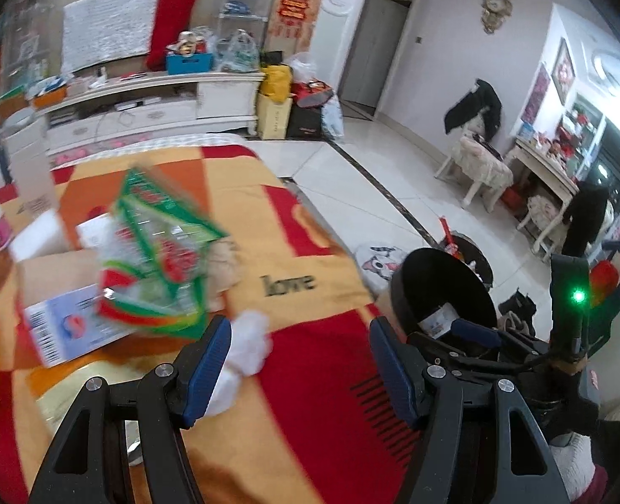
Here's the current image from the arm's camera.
Is point (183, 202) out past 30 cm from the camera? Reply YES or NO.
NO.
Is it the case that point (330, 253) is closer to the camera than point (245, 351)? Reply YES or NO.
NO.
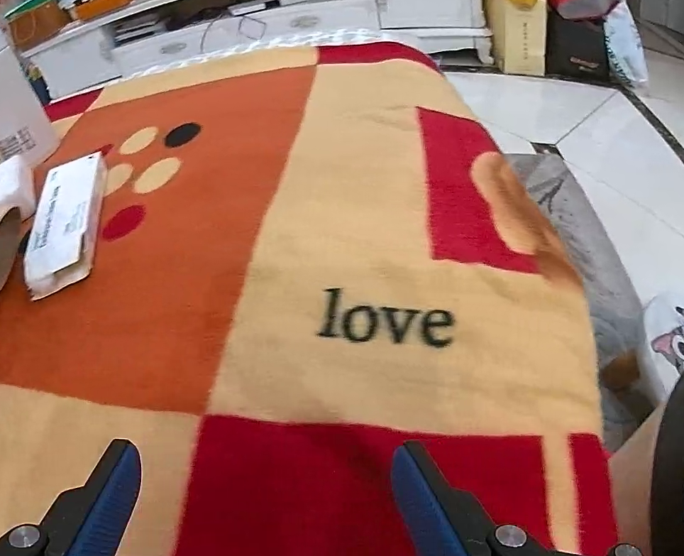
Is point (423, 357) out past 30 cm from the camera? Reply YES or NO.
NO.
Is it the case that point (6, 16) is closer to the camera than point (2, 69)? Reply YES or NO.
NO.
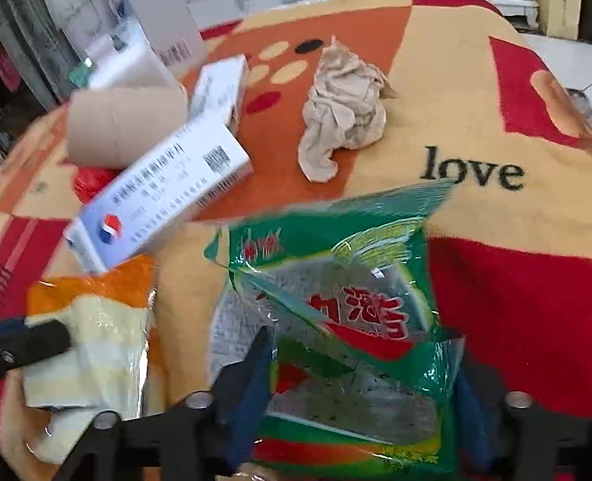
Is point (112, 286) out past 30 cm from the camera? Reply YES or NO.
NO.
Is it the case that point (581, 473) is closer to the camera than point (585, 372)? Reply YES or NO.
YES.
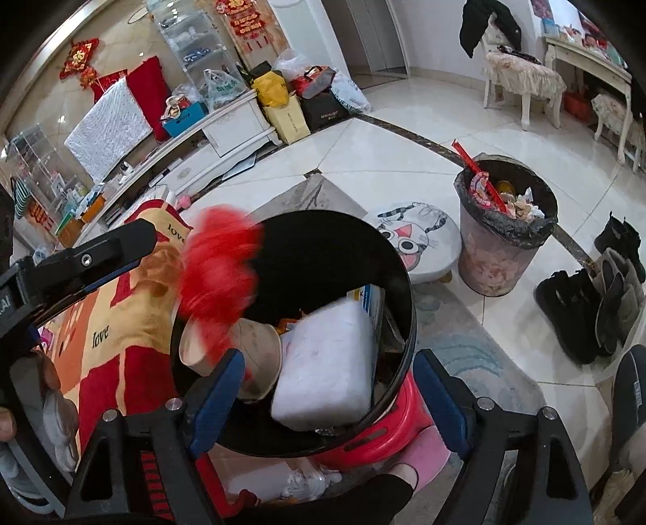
Is point (185, 194) out past 370 cm from the camera? Reply YES or NO.
NO.
Is it the case that point (214, 135) is closer to the camera than point (333, 234)? Reply YES or NO.
NO.
